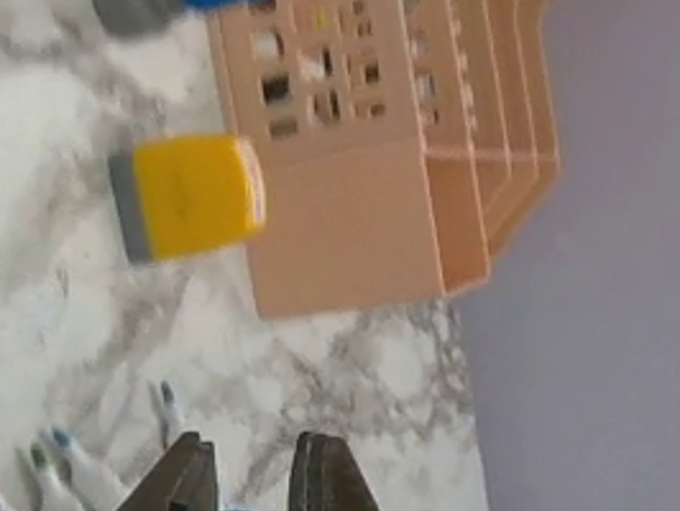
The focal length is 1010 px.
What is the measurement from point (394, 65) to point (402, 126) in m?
0.026

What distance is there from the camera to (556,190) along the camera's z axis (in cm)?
74.6

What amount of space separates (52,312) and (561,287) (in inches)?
19.55

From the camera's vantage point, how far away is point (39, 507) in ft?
0.990

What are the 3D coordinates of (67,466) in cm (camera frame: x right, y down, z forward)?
(-8.8, 6.8, 31.6)

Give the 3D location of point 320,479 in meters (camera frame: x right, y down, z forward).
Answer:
(-0.002, 0.027, 0.119)

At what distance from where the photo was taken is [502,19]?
63.2 cm

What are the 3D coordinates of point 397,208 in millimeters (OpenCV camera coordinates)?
(24, -19, 427)

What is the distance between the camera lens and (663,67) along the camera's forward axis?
71.1 cm

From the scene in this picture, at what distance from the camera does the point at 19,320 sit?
0.309 metres

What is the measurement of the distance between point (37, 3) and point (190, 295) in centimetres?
12.6

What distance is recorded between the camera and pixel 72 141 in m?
0.349

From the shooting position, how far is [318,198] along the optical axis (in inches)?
17.33

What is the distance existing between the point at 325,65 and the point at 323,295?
0.327ft

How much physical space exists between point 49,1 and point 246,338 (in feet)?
0.550

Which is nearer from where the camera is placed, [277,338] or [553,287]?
[277,338]

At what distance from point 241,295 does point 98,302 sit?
0.106 m

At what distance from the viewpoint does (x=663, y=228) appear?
0.720 m

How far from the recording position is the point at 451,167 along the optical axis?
0.487 metres
